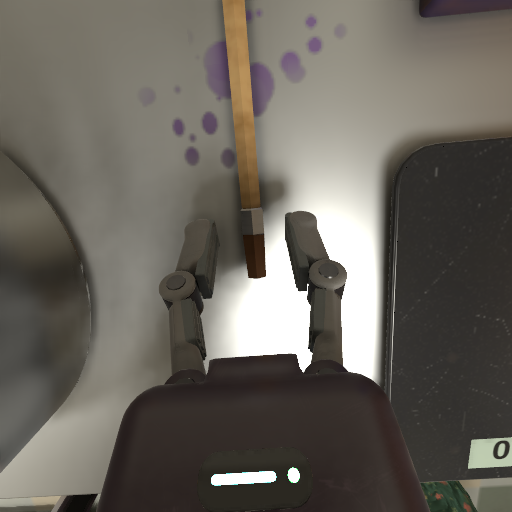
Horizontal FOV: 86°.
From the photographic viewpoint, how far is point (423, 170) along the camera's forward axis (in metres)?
0.138

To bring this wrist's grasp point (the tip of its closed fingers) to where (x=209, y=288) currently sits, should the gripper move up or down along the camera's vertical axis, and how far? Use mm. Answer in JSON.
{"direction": "down", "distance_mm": 18}

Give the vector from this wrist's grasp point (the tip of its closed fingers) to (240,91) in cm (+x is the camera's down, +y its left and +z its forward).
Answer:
(-7.6, 0.6, 1.5)

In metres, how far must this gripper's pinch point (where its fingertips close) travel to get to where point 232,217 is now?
0.047

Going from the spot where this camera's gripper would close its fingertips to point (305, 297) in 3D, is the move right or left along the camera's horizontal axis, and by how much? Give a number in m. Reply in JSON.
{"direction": "right", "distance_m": 0.033}

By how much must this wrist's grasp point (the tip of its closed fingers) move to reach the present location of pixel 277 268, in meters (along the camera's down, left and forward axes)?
(0.013, -0.015, 0.050)

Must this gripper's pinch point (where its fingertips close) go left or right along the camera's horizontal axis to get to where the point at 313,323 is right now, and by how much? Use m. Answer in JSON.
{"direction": "right", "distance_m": 0.019}

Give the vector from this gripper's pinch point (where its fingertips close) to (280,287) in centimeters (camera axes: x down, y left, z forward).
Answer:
(2.5, -1.7, 5.3)

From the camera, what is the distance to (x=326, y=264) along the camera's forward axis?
9.6 cm

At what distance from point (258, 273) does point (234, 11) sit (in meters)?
0.128

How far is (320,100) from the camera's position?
147 millimetres

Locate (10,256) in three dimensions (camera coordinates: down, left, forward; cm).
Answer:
(0.0, 10.7, 11.9)

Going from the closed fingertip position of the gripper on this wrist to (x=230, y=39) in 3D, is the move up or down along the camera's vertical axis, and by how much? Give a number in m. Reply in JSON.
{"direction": "up", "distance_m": 0.099}

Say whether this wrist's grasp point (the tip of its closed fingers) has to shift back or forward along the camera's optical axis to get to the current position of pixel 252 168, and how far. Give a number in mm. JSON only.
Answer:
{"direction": "forward", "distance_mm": 25}

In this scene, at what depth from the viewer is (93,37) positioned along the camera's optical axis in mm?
141

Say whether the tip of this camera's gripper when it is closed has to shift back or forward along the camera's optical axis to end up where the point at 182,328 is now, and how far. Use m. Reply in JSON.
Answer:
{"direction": "back", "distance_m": 0.037}

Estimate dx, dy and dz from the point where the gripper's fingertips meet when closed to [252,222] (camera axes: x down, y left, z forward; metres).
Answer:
(-0.013, 0.000, 0.029)

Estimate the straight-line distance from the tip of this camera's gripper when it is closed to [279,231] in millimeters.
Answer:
48
